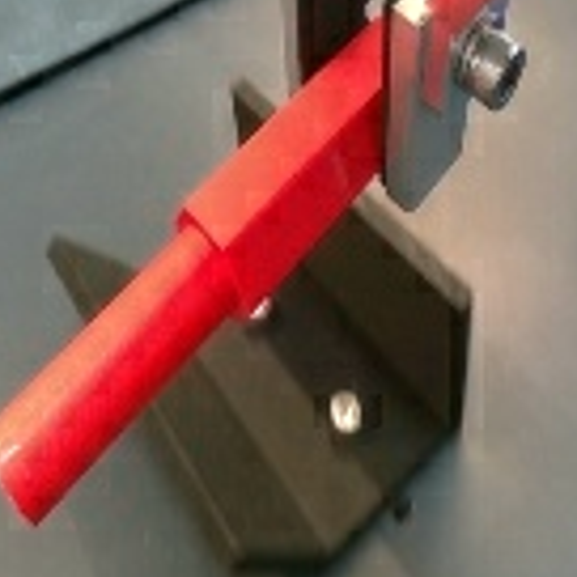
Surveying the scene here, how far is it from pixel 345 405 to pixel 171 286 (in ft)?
0.314

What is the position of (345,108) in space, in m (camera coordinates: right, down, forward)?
(0.012, -0.028, 0.136)

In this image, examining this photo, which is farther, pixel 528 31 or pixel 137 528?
pixel 528 31

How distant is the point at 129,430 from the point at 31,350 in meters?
0.055

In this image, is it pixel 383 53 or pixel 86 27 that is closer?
pixel 383 53

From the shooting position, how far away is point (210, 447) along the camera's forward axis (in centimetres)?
19.3

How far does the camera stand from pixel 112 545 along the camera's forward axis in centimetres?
21.2

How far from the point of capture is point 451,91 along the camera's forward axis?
0.405 feet

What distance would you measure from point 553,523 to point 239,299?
120mm

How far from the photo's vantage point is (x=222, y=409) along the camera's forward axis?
0.718 feet

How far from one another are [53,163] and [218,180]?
0.710 ft

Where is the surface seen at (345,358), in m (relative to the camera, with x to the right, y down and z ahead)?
(0.020, 0.018, 0.231)

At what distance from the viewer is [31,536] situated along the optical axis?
0.217 m

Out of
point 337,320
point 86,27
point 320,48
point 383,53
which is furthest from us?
point 86,27

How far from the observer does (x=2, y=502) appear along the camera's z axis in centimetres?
22.5

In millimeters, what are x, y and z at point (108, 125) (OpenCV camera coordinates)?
(-90, -62, 338)

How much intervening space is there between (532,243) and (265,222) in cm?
16.6

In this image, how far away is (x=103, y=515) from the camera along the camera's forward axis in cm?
21.7

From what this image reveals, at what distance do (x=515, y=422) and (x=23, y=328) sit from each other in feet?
0.616

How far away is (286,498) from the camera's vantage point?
0.202 meters

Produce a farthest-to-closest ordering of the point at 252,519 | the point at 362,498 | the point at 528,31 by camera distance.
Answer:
the point at 528,31 → the point at 362,498 → the point at 252,519

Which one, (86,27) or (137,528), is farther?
(86,27)

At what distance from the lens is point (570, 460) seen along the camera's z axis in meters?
0.207
